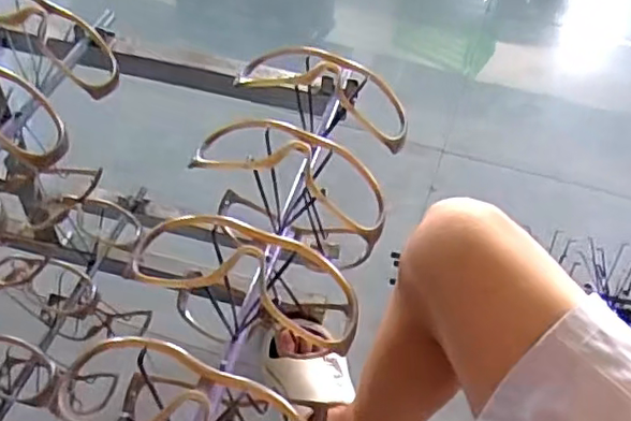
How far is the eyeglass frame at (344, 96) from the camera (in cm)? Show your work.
Endpoints: (248, 63), (407, 132)
Actual size ≈ 12.4 cm
Size in pixels = √((407 - 248)² + (132 - 63)²) = 173 px
Focal length ≈ 650 px
Depth = focal length × actual size / size in pixels = 650 × 12.4 / 173 = 46.6 cm
